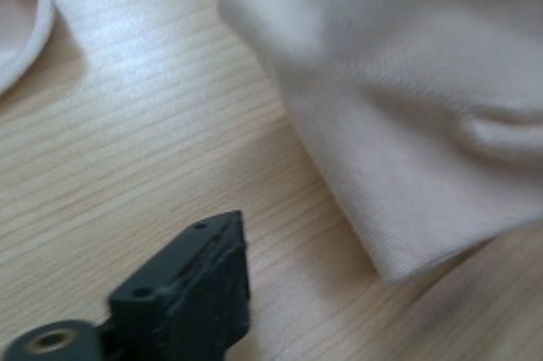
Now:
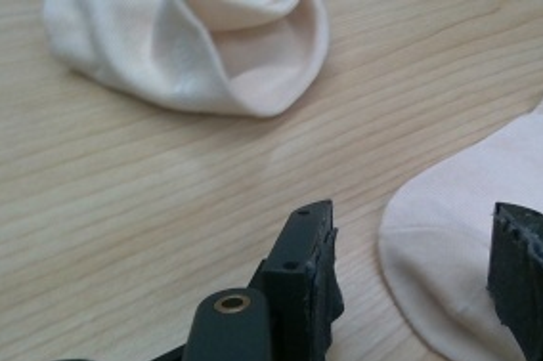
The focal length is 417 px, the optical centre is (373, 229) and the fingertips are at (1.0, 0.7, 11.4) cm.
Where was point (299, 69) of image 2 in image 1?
[15, 52]
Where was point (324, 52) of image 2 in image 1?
[45, 30]
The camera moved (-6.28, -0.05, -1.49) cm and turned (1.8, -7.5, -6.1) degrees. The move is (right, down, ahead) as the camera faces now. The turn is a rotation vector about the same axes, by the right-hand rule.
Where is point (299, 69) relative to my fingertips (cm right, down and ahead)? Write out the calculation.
Same point in image 1: (15, 52)
Lens distortion: small
Corrected for the turn = (15, 52) rotated by (-1.8, 7.5, 6.1) degrees = (122, 52)
Parallax in x = 122 - 299 = -177 px
Pixels from centre = 122 - 373 = -251 px
Depth = (focal length * move right - pixels from centre * move ahead) / parallax = (417 * (-6.28) - (-251) * (-1.49)) / (-177) = (-2618.76 - 373.99) / (-177) = -2992.75 / (-177) = 16.9 cm
Right of the camera = (x - centre x) * depth / focal length = (299 - 373) * 16.9 / 417 = -3.0 cm
Down from the camera = (y - centre y) * depth / focal length = (69 - 229) * 16.9 / 417 = -6.5 cm
From the fingertips = (right, down, depth) - fingertips = (-3.0, -6.5, 16.9) - (1.0, 0.7, 11.4) = (-4.0, -7.2, 5.5) cm
Would the fingertips close on that exact spot? no
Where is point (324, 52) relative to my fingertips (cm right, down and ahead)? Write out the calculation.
Same point in image 1: (45, 30)
Lens distortion: small
Corrected for the turn = (45, 30) rotated by (-1.8, 7.5, 6.1) degrees = (149, 34)
Parallax in x = 149 - 324 = -175 px
Pixels from centre = 149 - 373 = -224 px
Depth = (focal length * move right - pixels from centre * move ahead) / parallax = (417 * (-6.28) - (-224) * (-1.49)) / (-175) = (-2618.76 - 333.76) / (-175) = -2952.52 / (-175) = 16.9 cm
Right of the camera = (x - centre x) * depth / focal length = (324 - 373) * 16.9 / 417 = -2.0 cm
Down from the camera = (y - centre y) * depth / focal length = (52 - 229) * 16.9 / 417 = -7.2 cm
From the fingertips = (right, down, depth) - fingertips = (-2.0, -7.2, 16.9) - (1.0, 0.7, 11.4) = (-3.0, -7.9, 5.5) cm
Would the fingertips close on that exact spot? no
